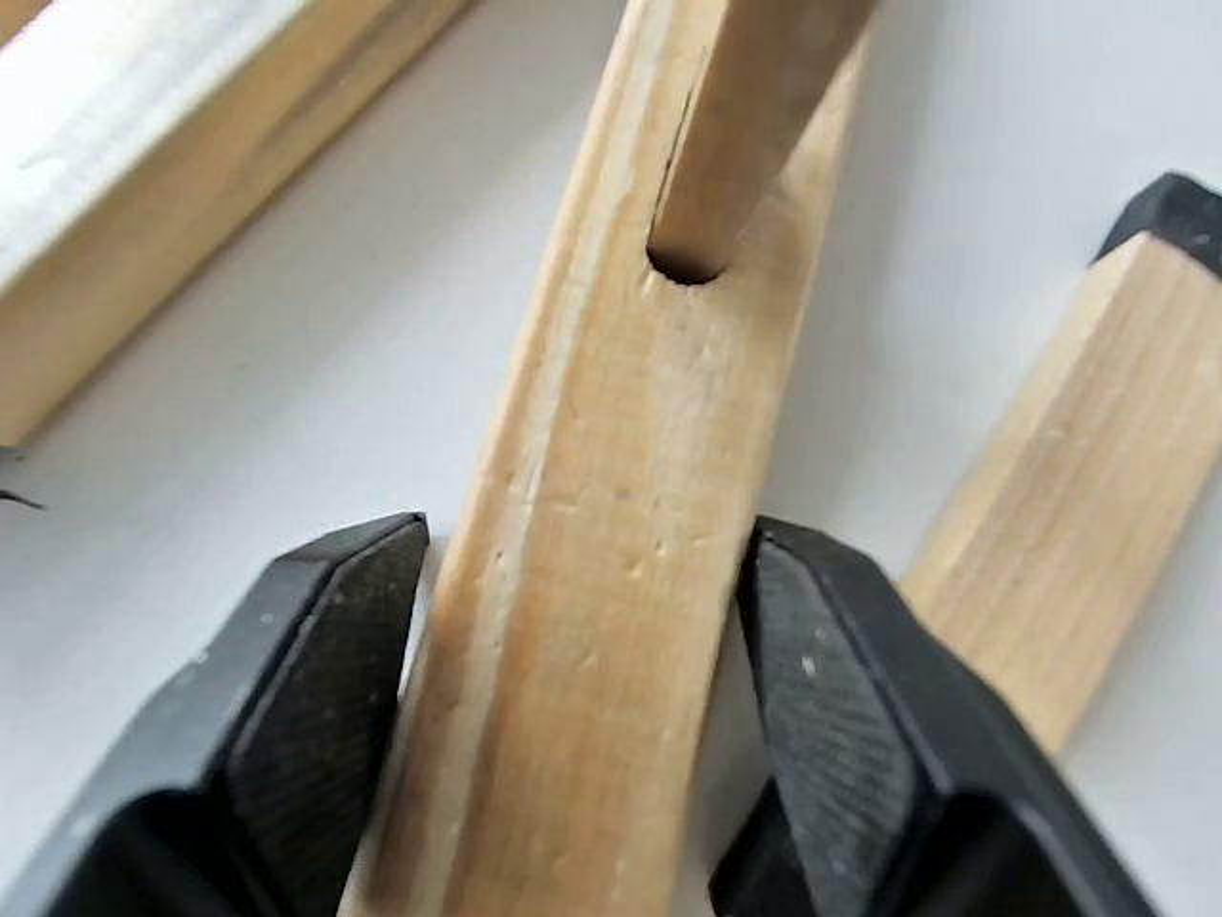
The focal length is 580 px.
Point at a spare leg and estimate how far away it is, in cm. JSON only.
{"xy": [1072, 495], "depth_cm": 9.6}
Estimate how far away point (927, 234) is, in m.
0.111
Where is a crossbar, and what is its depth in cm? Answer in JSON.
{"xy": [766, 115], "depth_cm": 5.7}
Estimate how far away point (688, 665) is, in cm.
7.9
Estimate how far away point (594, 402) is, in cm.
8.2
